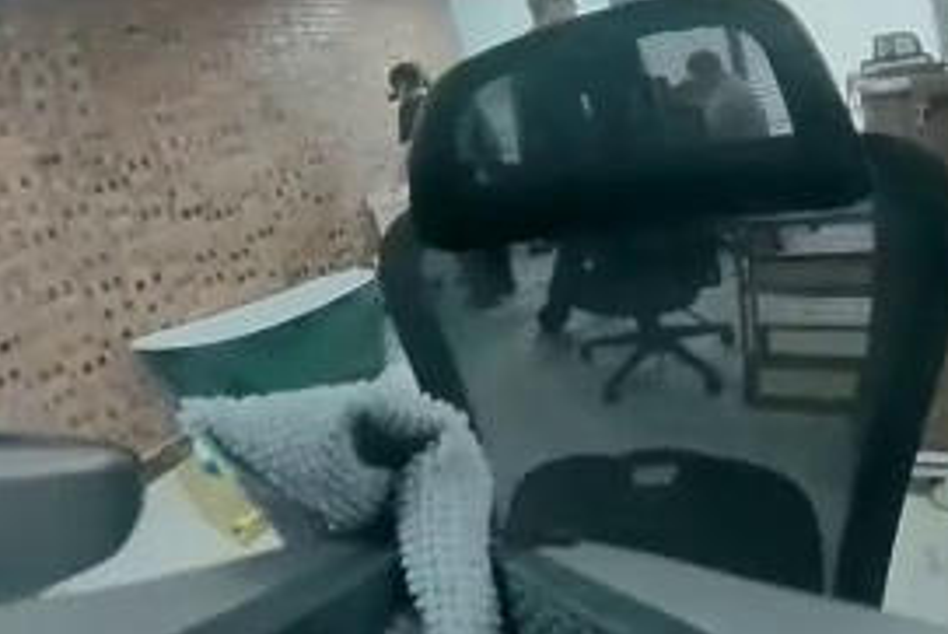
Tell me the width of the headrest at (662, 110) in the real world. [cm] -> Around 16.4 cm, I'd say.
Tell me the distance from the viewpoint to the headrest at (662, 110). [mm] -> The depth is 347 mm.
